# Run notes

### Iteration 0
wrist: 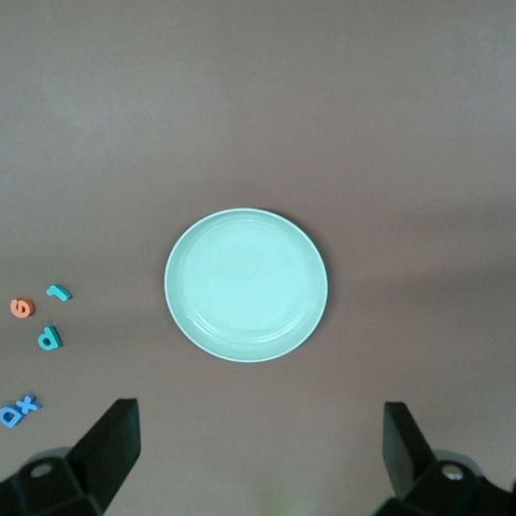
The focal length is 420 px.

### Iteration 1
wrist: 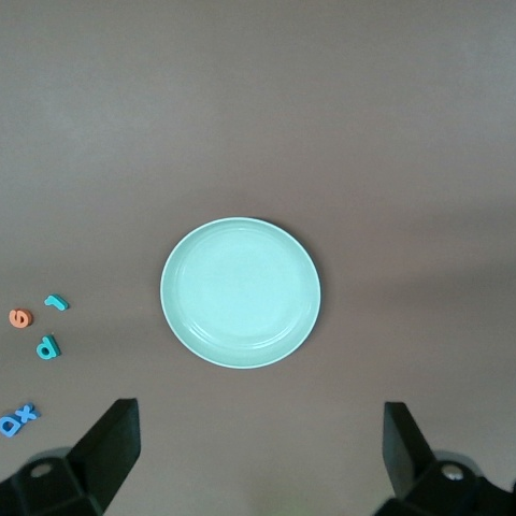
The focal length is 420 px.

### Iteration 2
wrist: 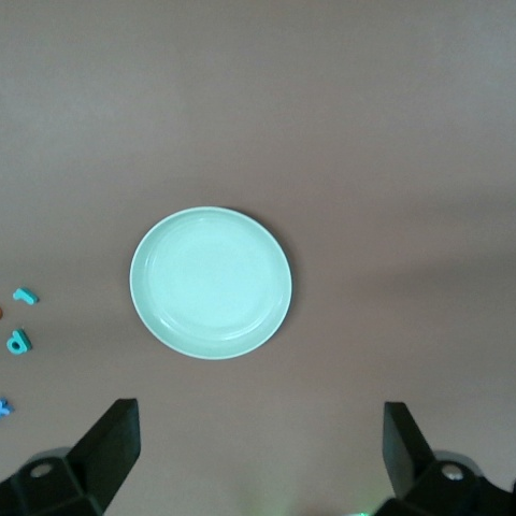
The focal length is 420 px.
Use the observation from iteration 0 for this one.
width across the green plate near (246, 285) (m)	0.20
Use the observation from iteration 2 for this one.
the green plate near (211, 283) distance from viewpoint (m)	0.54
